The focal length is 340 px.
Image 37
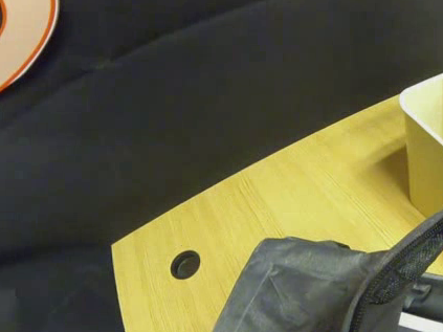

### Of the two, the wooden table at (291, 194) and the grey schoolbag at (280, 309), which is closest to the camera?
grey schoolbag

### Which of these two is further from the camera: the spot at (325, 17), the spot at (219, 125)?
spot at (219, 125)

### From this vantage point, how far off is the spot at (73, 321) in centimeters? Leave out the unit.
67.6

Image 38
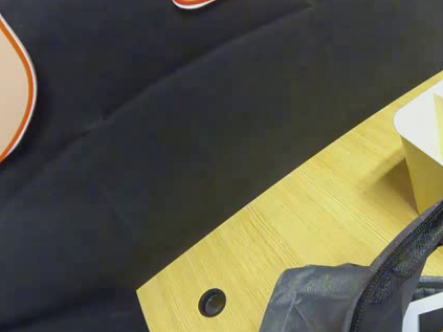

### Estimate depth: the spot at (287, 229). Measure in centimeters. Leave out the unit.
55.9

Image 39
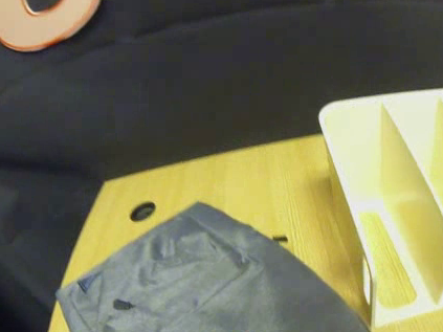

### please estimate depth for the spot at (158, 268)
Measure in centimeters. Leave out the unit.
46.5

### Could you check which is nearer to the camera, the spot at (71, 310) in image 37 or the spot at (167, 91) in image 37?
spot at (167, 91) in image 37

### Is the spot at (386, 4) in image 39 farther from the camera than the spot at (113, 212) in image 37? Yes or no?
No

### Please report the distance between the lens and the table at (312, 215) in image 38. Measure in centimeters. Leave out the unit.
55.2

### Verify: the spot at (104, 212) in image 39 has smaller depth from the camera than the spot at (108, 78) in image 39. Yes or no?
No

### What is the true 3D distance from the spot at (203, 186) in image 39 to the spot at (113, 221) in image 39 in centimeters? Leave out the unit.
21.5

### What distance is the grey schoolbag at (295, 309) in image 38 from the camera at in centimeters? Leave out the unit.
39.7

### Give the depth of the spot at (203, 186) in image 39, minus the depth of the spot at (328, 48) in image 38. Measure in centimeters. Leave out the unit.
17.7

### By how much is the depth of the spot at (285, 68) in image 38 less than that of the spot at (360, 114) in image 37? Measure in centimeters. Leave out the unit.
13.9

